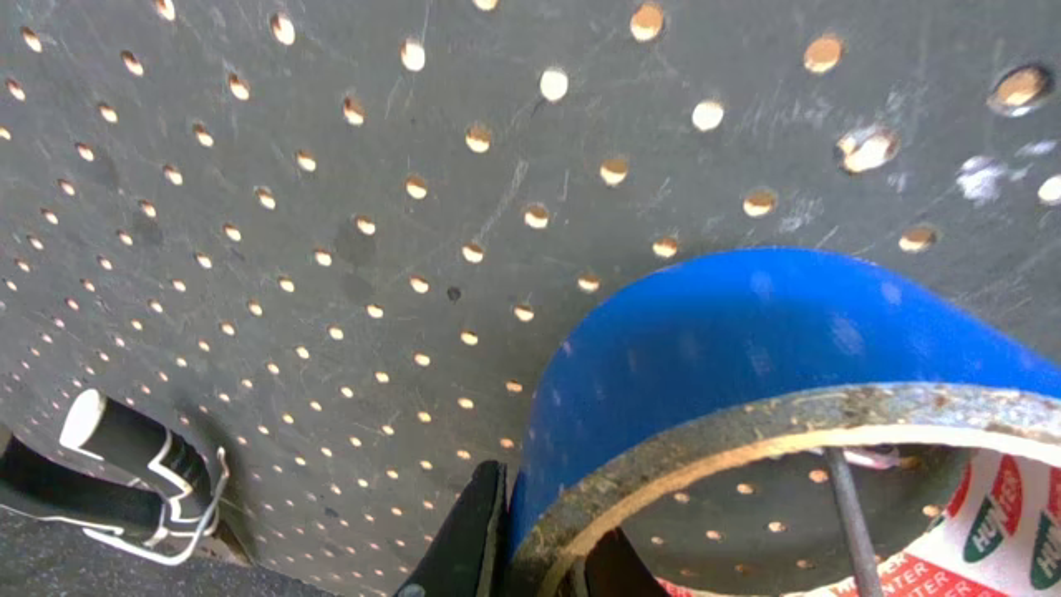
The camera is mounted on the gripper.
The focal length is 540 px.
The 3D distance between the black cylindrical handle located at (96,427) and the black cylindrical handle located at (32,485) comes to 3.5 cm.
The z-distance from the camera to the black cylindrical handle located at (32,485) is 18.9 cm.
